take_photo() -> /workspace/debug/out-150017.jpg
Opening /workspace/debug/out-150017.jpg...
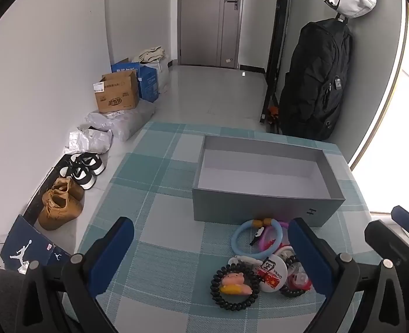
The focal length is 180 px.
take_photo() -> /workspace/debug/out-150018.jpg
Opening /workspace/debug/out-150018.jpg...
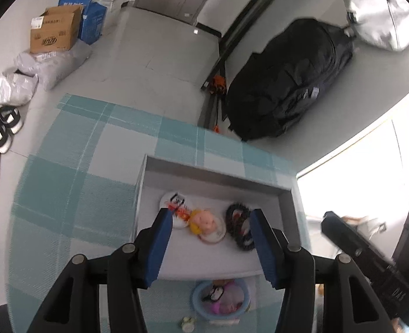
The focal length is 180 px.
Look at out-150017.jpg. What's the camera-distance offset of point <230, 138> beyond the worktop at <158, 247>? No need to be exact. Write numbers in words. six centimetres
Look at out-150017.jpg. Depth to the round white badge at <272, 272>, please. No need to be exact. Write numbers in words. fourteen centimetres
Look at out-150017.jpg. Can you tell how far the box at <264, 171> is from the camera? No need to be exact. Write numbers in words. twenty-six centimetres
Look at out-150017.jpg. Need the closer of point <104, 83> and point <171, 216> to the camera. point <171, 216>
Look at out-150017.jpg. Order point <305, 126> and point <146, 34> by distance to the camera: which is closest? point <305, 126>
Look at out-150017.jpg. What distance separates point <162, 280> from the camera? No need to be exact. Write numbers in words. fifteen centimetres
